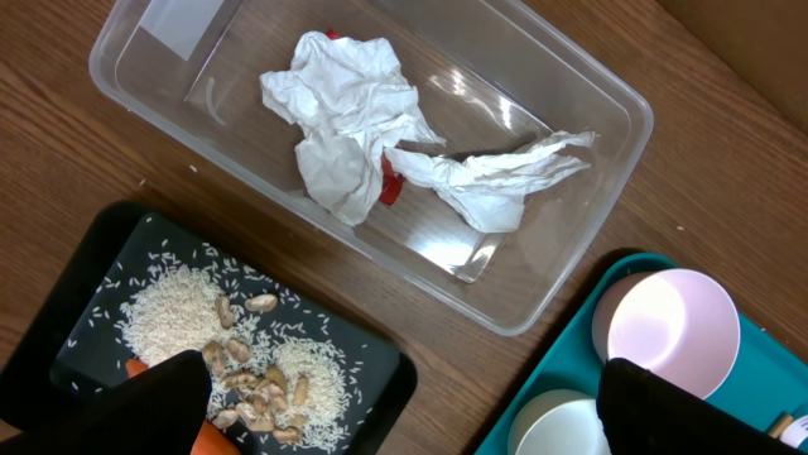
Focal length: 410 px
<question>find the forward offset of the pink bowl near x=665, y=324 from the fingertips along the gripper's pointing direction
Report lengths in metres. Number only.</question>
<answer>0.233</answer>
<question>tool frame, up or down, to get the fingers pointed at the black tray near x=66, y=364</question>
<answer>down</answer>
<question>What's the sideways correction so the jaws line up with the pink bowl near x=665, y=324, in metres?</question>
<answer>0.243 to the right</answer>
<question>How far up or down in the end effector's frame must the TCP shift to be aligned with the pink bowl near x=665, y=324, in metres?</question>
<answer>0.176 down</answer>
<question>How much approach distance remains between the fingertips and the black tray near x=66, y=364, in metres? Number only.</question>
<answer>0.176</answer>
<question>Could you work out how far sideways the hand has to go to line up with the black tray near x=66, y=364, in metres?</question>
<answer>0.276 to the left</answer>
